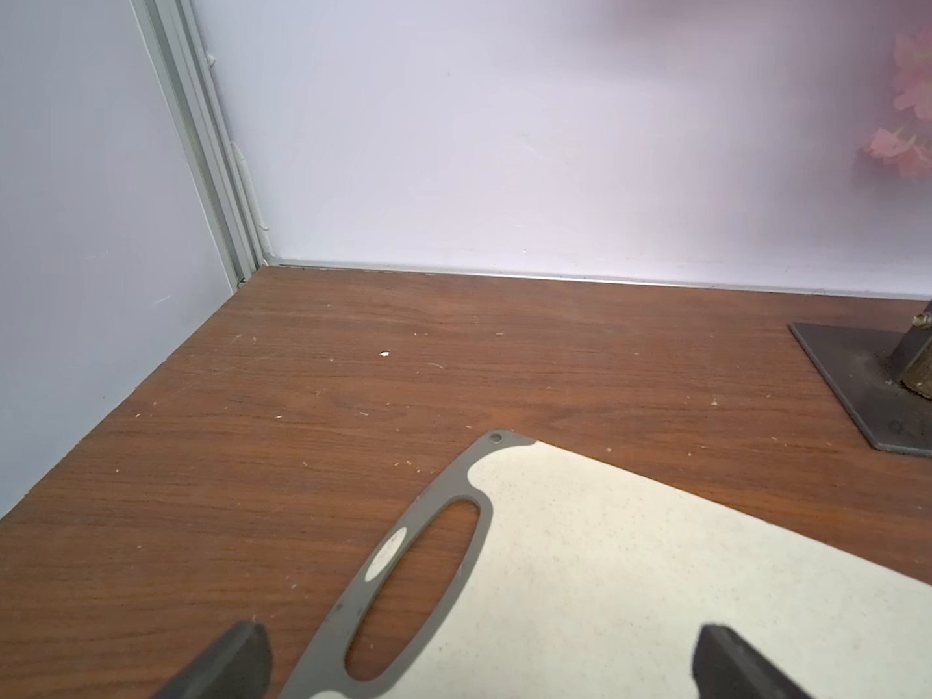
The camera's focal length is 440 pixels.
<question>open gripper how much for the oval handle cutout near (421, 577)?
A) 0.013 m
B) 0.025 m</question>
<answer>B</answer>
<question>Estimate depth: the cutting board near (551, 651).
A) 0.067 m
B) 0.177 m
C) 0.109 m
D) 0.041 m</question>
<answer>B</answer>
<question>Give the 3D distance separating the cutting board near (551, 651) and the oval handle cutout near (421, 577).
A) 0.063 m
B) 0.041 m</question>
<answer>A</answer>
